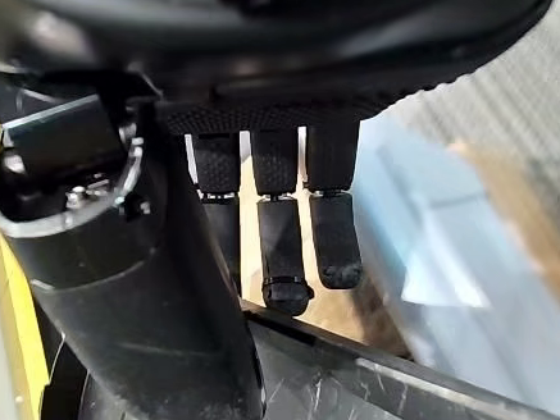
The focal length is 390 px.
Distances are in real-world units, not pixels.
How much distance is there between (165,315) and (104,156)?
3.0 cm

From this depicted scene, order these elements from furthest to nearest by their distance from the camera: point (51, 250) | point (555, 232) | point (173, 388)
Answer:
point (555, 232) → point (173, 388) → point (51, 250)

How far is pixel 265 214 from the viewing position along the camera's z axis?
0.523 ft

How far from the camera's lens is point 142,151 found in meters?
0.057

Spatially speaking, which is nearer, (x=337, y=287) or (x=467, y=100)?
(x=337, y=287)

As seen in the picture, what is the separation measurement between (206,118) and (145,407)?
62 mm

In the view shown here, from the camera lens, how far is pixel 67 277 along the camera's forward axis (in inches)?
2.23

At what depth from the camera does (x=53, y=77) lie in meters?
0.051

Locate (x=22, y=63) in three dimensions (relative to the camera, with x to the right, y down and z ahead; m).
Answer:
(-0.033, -0.019, 0.048)

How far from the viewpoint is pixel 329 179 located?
153 mm

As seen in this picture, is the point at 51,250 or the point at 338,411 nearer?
the point at 51,250

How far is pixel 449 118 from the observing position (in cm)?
58.9

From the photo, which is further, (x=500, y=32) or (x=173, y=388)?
(x=173, y=388)

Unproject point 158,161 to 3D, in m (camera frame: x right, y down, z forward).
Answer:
(-0.019, -0.008, 0.060)

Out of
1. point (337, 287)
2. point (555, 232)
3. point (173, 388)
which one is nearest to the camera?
point (173, 388)

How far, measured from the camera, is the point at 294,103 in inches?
2.61

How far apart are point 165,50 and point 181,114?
17 mm

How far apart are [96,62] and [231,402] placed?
0.076 meters

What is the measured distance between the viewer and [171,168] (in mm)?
63

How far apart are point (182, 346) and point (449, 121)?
59.4 centimetres

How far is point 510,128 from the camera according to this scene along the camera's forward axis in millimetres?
544

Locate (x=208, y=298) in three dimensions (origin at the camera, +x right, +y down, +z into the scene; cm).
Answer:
(-1.4, 1.7, 7.4)
